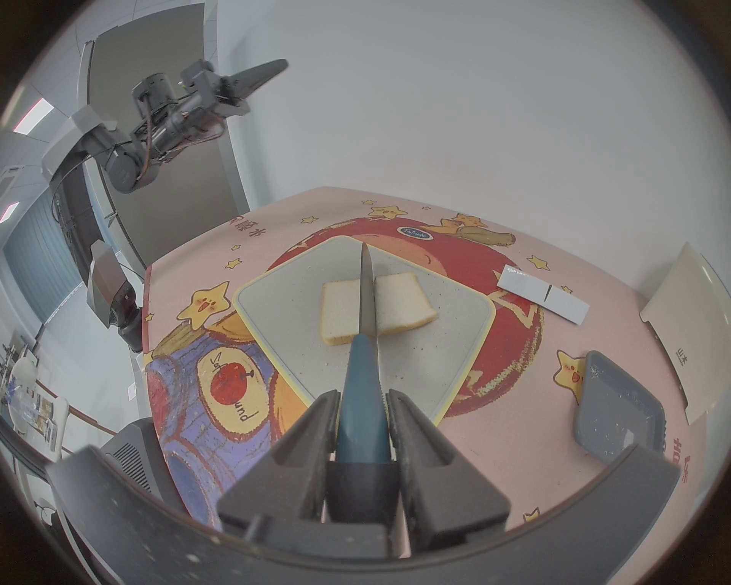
* **distance from camera to the grey cutting board located at (289, 312):** 0.21 meters
* **sensor-to-pixel (538, 368) distance:** 0.14 meters
* **d(the grey cutting board located at (289, 312), pixel (543, 243)):** 0.48 meters
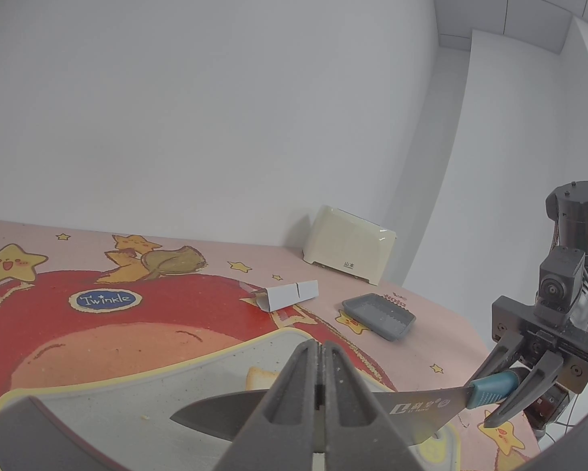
* **distance from camera to pixel (412, 150):** 1.36 meters
* **sensor-to-toaster located at (347, 245) distance:** 0.56 meters
* **d(the toaster located at (347, 245), the grey plate located at (379, 315)):** 0.24 meters
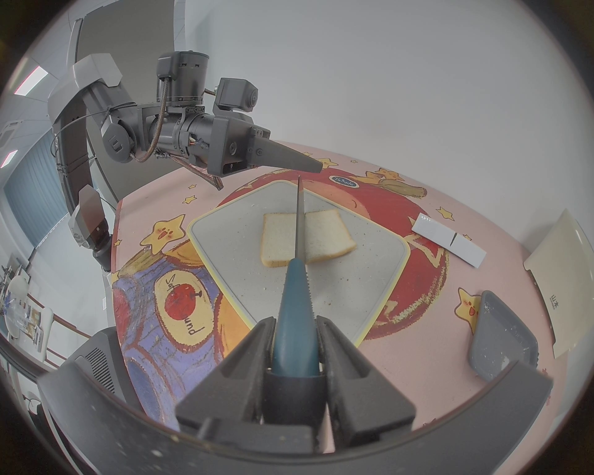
* **distance from camera to the bread located at (321, 235):** 0.18 meters
* **sensor-to-pixel (366, 315) distance:** 0.13 meters
* **d(pixel (218, 110), the bread located at (321, 235)):** 0.18 meters
